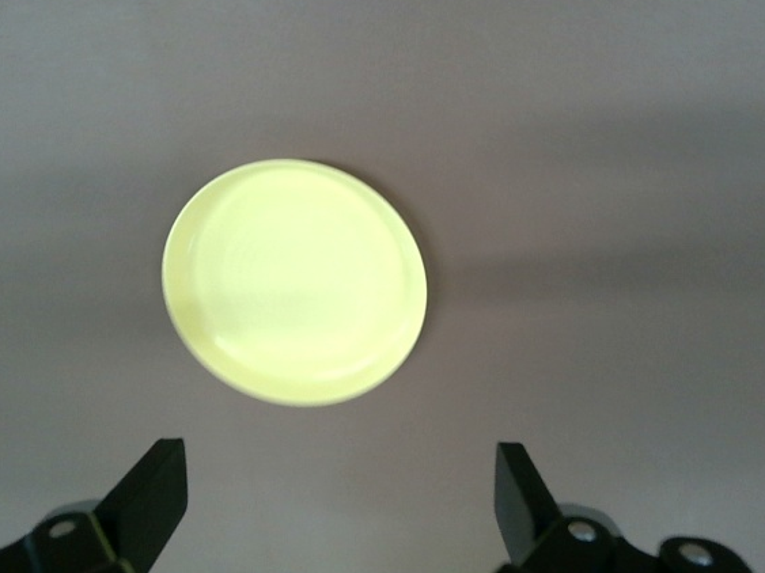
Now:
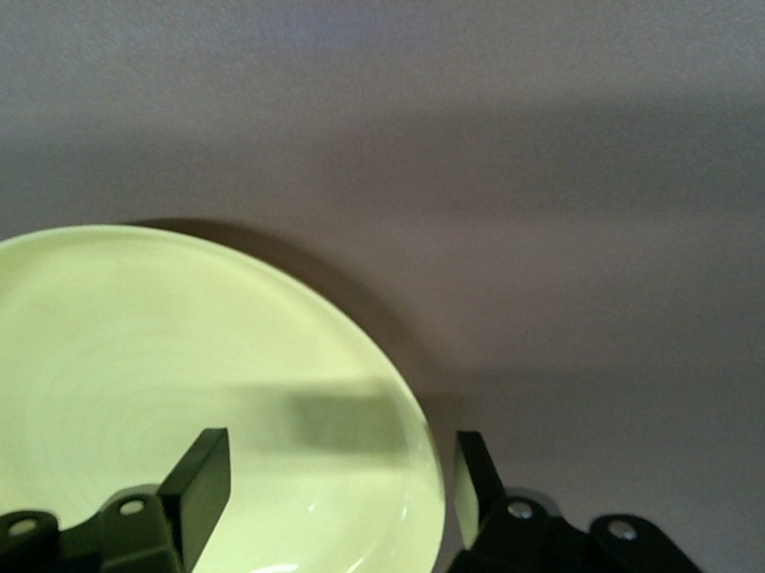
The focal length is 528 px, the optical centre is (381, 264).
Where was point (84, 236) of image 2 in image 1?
[261, 168]
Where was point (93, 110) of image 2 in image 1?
[263, 111]
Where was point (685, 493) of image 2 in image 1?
[546, 286]
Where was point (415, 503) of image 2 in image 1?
[414, 295]
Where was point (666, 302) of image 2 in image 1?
[524, 187]
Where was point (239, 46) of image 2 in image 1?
[328, 81]
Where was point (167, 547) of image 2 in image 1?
on the gripper
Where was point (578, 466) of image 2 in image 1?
[493, 274]
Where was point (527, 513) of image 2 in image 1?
on the gripper
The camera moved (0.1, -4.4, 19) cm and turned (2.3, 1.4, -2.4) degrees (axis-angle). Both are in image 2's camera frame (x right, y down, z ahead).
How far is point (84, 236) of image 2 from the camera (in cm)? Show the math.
In image 1: (261, 168)
Lens distortion: small
Without the rotation = (261, 168) rotated by (-2.3, -1.4, 2.4) degrees = (252, 184)
Disparity in x = 252 - 84 = 168 px
Pixels from centre = 252 - 381 = -129 px
Depth = (focal length * move right - pixels from centre * move ahead) / disparity = (528 * 0.1 - (-129) * 19) / 168 = (52.8 - (-2451)) / 168 = 2503.8 / 168 = 14.9 cm
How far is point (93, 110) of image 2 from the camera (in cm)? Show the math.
In image 1: (263, 111)
Lens distortion: small
Without the rotation = (263, 111) rotated by (-2.3, -1.4, 2.4) degrees = (257, 128)
Disparity in x = 257 - 93 = 164 px
Pixels from centre = 257 - 381 = -124 px
Depth = (focal length * move right - pixels from centre * move ahead) / disparity = (528 * 0.1 - (-124) * 19) / 164 = (52.8 - (-2356)) / 164 = 2408.8 / 164 = 14.7 cm
